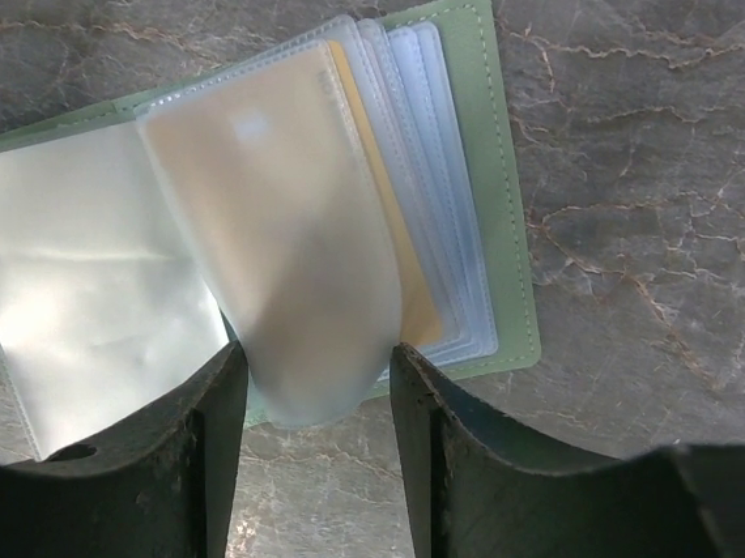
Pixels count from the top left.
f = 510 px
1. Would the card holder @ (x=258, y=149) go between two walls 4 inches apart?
Yes
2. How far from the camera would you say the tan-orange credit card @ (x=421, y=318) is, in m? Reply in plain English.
Relative to the camera, the tan-orange credit card @ (x=421, y=318) sits at a depth of 0.150 metres.
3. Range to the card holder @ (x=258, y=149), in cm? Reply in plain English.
The card holder @ (x=258, y=149) is at a depth of 12.9 centimetres.
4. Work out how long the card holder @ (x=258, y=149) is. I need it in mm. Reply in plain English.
At its longest, the card holder @ (x=258, y=149) measures roughly 95 millimetres.
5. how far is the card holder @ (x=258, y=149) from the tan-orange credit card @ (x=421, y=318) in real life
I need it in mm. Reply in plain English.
The tan-orange credit card @ (x=421, y=318) and the card holder @ (x=258, y=149) sit about 66 millimetres from each other.
